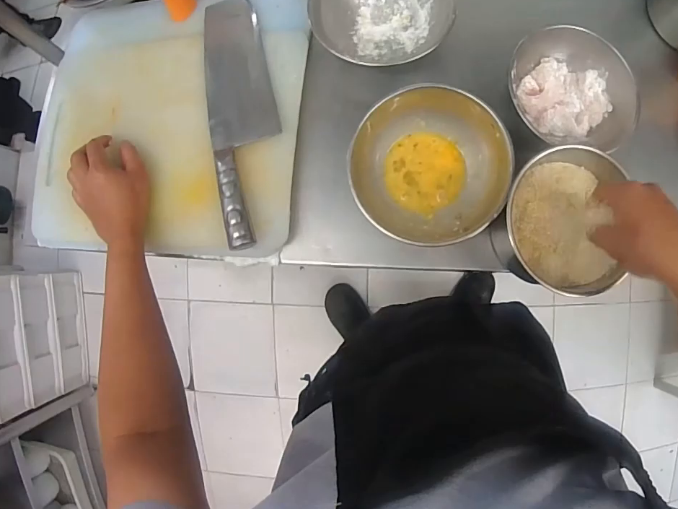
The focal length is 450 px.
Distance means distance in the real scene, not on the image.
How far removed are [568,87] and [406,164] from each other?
232mm

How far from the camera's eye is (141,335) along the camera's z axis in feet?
1.320

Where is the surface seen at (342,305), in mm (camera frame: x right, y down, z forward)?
(8, 155, 1358)

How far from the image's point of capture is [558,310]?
1319 millimetres

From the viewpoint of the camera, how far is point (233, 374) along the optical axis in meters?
1.406

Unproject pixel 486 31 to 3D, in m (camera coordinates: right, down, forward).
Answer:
(0.206, -0.339, 0.583)

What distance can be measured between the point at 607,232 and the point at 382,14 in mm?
397

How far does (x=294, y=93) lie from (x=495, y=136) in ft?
0.771

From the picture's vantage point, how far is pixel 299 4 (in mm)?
496

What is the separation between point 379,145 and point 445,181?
0.292ft

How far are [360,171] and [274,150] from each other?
100mm

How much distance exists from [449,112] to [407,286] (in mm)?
947

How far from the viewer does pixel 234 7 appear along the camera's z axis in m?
0.508

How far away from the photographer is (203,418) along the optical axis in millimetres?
1430

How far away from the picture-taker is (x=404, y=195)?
49.9 cm

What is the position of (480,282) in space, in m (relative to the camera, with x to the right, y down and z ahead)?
(0.427, 0.087, 1.293)

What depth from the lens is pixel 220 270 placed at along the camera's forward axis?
1.424 metres

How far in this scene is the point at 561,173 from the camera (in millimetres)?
438
